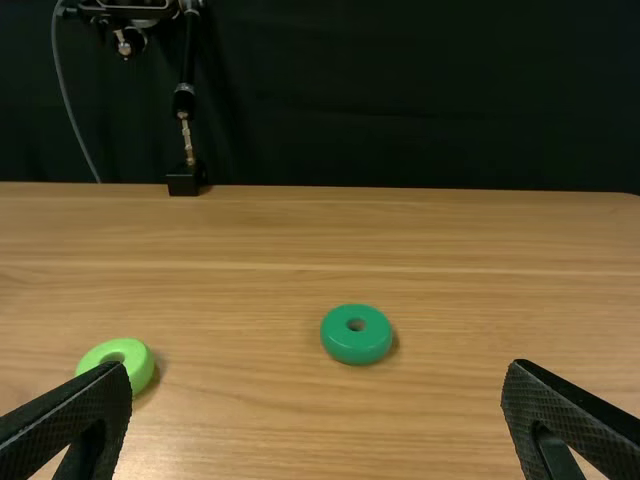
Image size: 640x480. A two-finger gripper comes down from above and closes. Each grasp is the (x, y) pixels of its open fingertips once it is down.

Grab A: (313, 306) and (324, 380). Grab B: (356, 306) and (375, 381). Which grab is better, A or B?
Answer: B

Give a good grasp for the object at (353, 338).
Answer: [[308, 335], [404, 345]]

